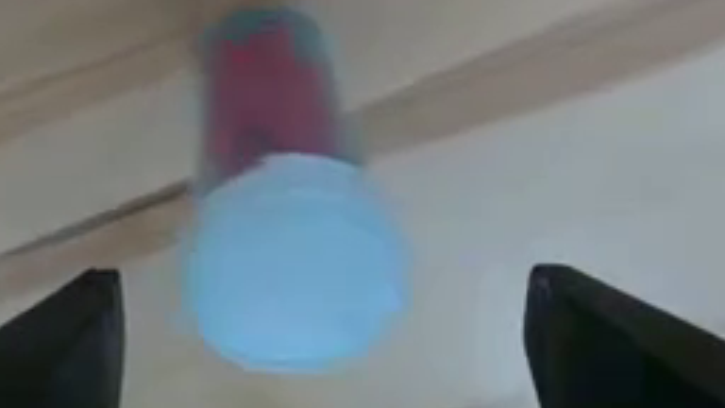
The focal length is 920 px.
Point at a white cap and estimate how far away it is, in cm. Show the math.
Location: (295, 267)
Opposite edges: (188, 263), (406, 263)
Span in pixels = 406 - 188 = 218 px
Actual span ≈ 2.6 cm
Depth = focal length × actual span / span in pixels = 920 × 2.6 / 218 = 11.0 cm
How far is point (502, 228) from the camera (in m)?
0.176
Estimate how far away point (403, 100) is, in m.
0.162
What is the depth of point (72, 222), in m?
0.173
